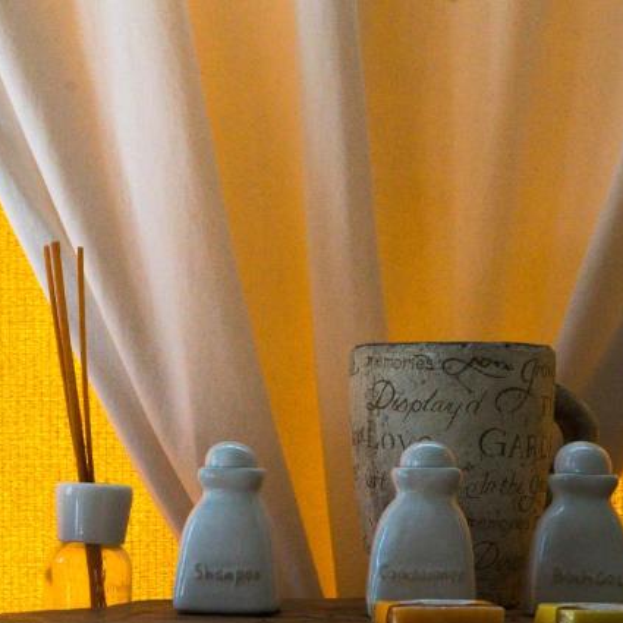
**Has the white ceramic bottle at pixel (422, 534) got more than 2 m of space between it and the camera?
[A] No
[B] Yes**
[A] No

**Estimate the distance from the camera to the glass diffuser jar.
[A] 2.85 m
[B] 1.01 m
[C] 1.43 m
[D] 2.01 m**
[C] 1.43 m

**Based on this photo, what's the distance between the glass diffuser jar at pixel (90, 548) and the reed diffuser stick at pixel (74, 390)?
[A] 0.03 m
[B] 0.05 m
[C] 0.20 m
[D] 0.10 m**
[D] 0.10 m

**What's the camera depth reading for the reed diffuser stick at pixel (74, 390)?
[A] 1.44 m
[B] 2.61 m
[C] 0.79 m**
[A] 1.44 m

**How far back from the lens is the spot at (72, 113)?
[A] 0.72 m
[B] 1.50 m**
[B] 1.50 m

**How long would a straight line from the printed ceramic pot at pixel (478, 433) to the white ceramic bottle at pixel (422, 534) be?
[A] 0.06 m
[B] 0.10 m
[C] 0.04 m**
[B] 0.10 m

**In this picture, how far from the camera is the printed ceramic pot?
[A] 1.36 m
[B] 2.60 m**
[A] 1.36 m

**Distance of the spot at (211, 572) from the lens?
[A] 5.88 m
[B] 1.33 m
[C] 12.35 m
[D] 2.79 m**
[B] 1.33 m

